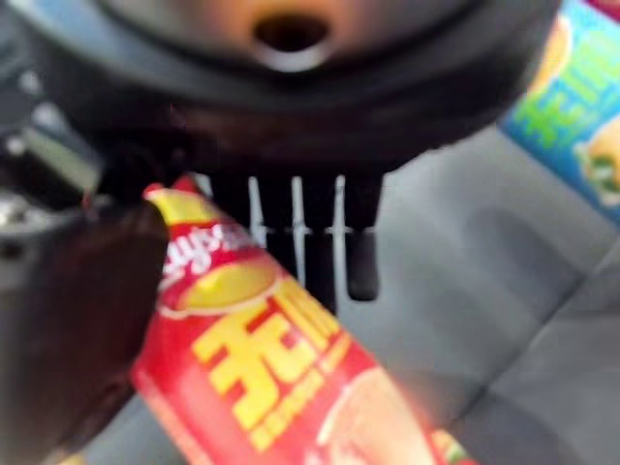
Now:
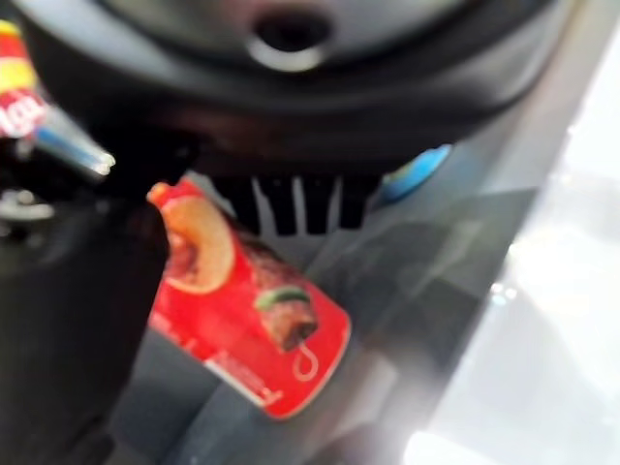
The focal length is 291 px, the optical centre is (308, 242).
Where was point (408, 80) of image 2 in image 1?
on the gripper
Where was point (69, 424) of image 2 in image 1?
on the gripper
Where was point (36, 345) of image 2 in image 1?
on the gripper
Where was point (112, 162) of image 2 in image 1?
moved
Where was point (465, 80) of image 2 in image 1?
moved
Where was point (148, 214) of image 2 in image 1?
on the gripper
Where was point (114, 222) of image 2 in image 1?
on the gripper
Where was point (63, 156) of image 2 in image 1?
moved
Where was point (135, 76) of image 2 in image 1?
on the gripper
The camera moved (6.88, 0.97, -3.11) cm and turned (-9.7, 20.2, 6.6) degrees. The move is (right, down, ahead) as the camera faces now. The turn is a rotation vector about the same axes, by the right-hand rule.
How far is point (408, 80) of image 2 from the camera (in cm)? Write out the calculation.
In image 1: it moves with the camera, so can't triangulate
Depth by eye ~ 5.0 cm
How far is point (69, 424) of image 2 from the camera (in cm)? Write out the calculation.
In image 1: it moves with the camera, so can't triangulate
Depth by eye ~ 6.2 cm
